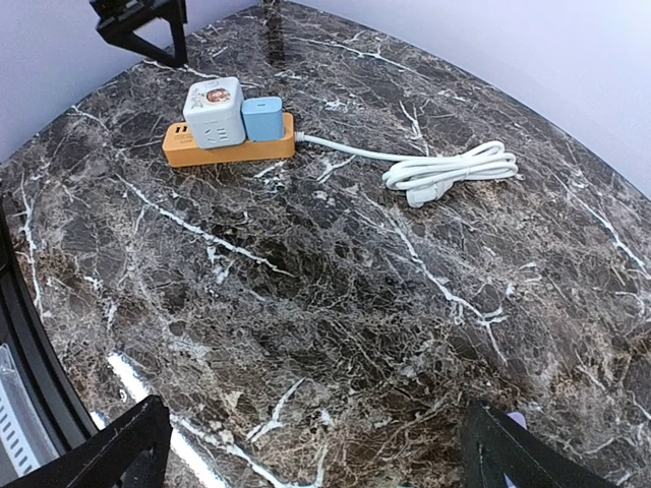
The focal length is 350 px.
At what distance from the camera does the spot at pixel (480, 328) appear in millimetres? 297 mm
At what distance from the camera does the spot at pixel (606, 187) appear in millimetres? 383 mm
At what distance from the camera does the spot at pixel (106, 62) appear in millimetres? 536 mm
At what distance from the camera does the spot at pixel (466, 268) appear in millimetres? 328 mm
At what distance from the camera does the spot at pixel (360, 358) appear in millimetres? 288 mm
At what distance from the camera does the spot at pixel (378, 460) appear in millimetres? 244 mm
What is the distance between the camera and the spot at pixel (62, 31) in millimetres? 429 mm
What's the 3D distance the spot at pixel (62, 31) to the spot at pixel (606, 187) in millimetres? 932 mm
